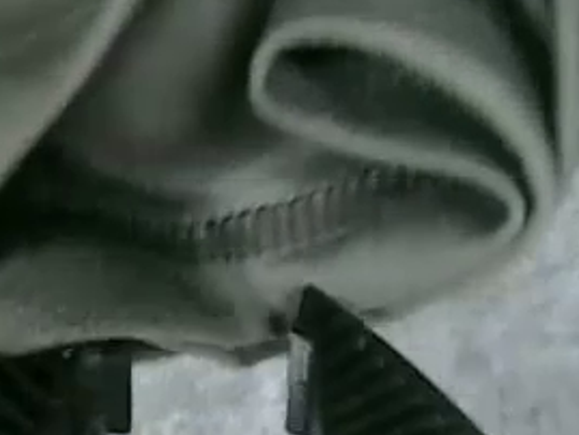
From the camera's point of view, is the surface at <543, 328> or the surface at <549, 9> farther away? -> the surface at <543, 328>
From the camera's point of view, is the surface at <229, 272> or the surface at <283, 367> farther away? -> the surface at <283, 367>
From the camera's point of view, is the surface at <267, 369> or the surface at <326, 345> farther away? -> the surface at <267, 369>
What's the distance from my viewpoint to the surface at <442, 231> in millimetres? -> 140 mm
